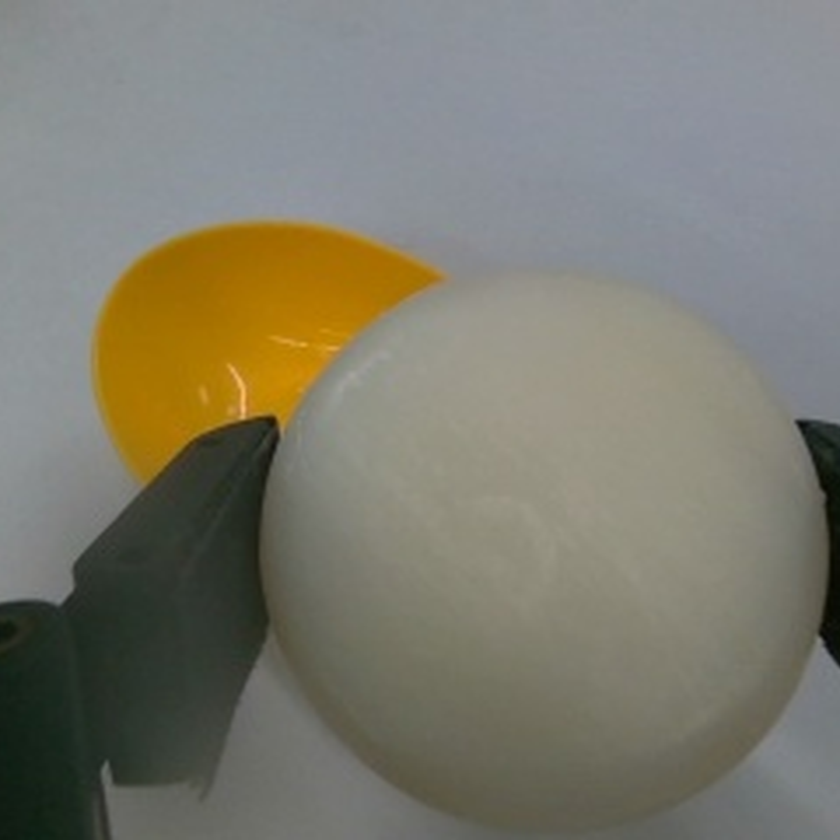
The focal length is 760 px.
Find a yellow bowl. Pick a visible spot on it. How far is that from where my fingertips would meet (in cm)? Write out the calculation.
Where the fingertips would meet: pixel (528, 463), depth: about 11.2 cm
Yellow bowl: pixel (239, 306), depth: about 18.8 cm
Forward = object depth - fingertip depth = 18.8 - 11.2 = 7.6 cm
Right of the fingertips: about -6.5 cm
Down from the fingertips: about -3.4 cm
Distance = sqrt(forward^2 + right^2 + down^2) = sqrt(7.6^2 + (-6.5)^2 + (-3.4)^2) = 10.6 cm
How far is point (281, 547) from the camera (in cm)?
8.1
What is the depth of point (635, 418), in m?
0.077
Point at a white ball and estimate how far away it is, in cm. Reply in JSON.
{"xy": [547, 547], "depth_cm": 7.4}
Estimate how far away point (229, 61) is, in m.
0.287
